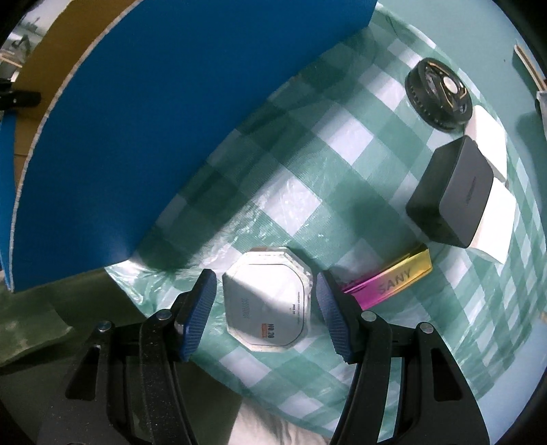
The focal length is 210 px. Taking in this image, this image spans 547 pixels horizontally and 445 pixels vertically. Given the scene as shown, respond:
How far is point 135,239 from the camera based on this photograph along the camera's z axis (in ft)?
0.439

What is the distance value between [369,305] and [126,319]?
0.197 metres

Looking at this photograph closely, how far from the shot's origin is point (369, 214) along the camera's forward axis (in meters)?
0.123

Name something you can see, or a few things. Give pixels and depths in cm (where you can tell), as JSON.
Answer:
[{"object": "pink-to-gold bar", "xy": [392, 277], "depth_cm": 11.3}, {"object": "dark grey case", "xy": [451, 195]}, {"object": "white octagonal box", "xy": [268, 301], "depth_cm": 11.3}, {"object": "black round disc", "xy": [439, 92]}]

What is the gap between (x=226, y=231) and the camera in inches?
5.29

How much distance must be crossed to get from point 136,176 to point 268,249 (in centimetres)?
8.6

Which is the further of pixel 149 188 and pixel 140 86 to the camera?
pixel 149 188

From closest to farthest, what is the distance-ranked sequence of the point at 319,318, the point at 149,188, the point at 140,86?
the point at 140,86 < the point at 149,188 < the point at 319,318

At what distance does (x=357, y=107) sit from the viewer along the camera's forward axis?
121 millimetres

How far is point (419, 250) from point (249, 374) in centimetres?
15.7

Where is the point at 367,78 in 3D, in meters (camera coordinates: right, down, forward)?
(0.076, -0.107, 0.118)

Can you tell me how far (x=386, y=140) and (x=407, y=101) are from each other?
0.149 feet

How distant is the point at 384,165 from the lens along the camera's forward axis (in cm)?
12.1

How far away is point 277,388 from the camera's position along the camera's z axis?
0.443 ft

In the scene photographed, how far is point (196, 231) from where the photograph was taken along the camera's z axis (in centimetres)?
13.7

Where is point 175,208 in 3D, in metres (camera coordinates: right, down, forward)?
(-0.063, -0.009, 0.138)

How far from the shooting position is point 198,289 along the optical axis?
93 mm

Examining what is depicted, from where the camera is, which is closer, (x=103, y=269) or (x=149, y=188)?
(x=149, y=188)
